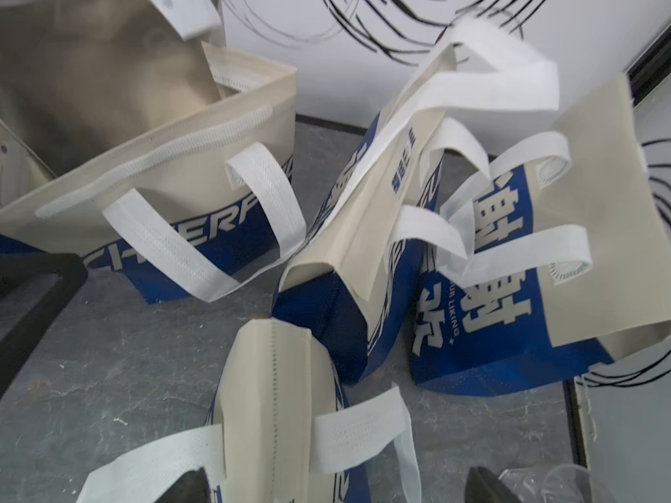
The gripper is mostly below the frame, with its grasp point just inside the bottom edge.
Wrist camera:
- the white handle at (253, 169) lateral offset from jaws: Left: 0.062m.
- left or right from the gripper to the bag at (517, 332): Right.
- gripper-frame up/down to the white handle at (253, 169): Up: 0.057m.
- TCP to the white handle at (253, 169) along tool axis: 0.184m.
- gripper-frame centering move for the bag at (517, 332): Right: 0.140m / down: 0.054m.
